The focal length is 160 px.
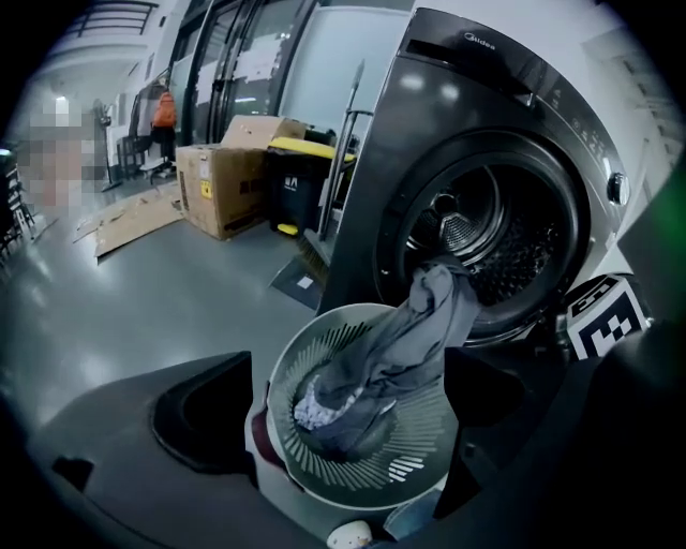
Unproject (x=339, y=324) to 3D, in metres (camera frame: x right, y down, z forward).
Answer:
(-0.013, 0.108, 0.332)

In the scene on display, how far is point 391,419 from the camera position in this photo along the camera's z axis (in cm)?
34.8

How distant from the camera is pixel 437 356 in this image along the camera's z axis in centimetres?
29.1

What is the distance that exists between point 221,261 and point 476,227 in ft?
3.919

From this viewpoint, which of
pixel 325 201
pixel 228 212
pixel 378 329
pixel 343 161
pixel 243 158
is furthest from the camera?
pixel 228 212

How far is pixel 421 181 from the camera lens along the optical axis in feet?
0.695

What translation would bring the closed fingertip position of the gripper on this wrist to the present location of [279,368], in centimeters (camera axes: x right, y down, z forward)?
(-10.0, 7.9, 8.7)

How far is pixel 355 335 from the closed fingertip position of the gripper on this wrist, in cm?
29.3

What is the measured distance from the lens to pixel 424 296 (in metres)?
0.293

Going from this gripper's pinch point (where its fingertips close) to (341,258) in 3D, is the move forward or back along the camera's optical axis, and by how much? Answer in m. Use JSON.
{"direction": "forward", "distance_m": 0.213}

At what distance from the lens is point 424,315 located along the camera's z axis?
0.298 meters

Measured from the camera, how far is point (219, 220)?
0.698m

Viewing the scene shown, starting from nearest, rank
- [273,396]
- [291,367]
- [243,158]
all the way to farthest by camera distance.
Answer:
1. [273,396]
2. [291,367]
3. [243,158]

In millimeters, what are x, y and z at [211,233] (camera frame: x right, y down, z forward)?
(-766, -230, 758)

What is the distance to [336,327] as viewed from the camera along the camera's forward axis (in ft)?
1.097

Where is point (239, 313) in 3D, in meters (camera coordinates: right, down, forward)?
(-0.384, 0.147, 0.517)

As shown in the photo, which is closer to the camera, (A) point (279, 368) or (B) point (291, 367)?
(A) point (279, 368)

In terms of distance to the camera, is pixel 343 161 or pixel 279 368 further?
pixel 343 161

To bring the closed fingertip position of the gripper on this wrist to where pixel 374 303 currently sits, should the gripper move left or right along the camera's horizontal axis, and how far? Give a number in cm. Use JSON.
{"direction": "right", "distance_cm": 5.2}

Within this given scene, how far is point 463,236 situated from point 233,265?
3.527 feet

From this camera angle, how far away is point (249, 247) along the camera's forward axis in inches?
31.52

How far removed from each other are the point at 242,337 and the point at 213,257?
47.0cm

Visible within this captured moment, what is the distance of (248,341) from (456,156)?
26.58 inches

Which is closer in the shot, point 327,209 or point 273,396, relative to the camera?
point 273,396

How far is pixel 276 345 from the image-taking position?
47.8cm

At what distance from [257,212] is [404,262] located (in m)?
1.005

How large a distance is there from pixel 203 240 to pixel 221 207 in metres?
0.234
